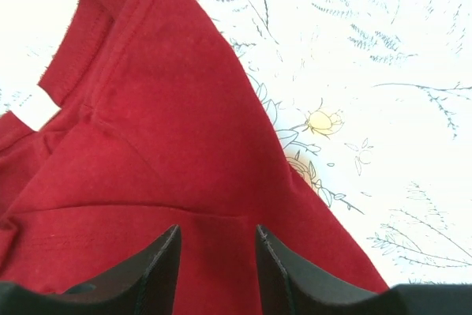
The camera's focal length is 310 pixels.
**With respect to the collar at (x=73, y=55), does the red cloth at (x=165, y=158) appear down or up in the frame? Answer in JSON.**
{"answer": "down"}

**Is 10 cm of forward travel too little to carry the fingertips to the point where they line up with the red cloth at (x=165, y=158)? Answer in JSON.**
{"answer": false}

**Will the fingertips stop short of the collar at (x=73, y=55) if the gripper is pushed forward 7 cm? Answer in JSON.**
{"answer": true}

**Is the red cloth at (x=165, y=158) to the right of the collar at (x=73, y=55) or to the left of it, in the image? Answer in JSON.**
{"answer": "right"}

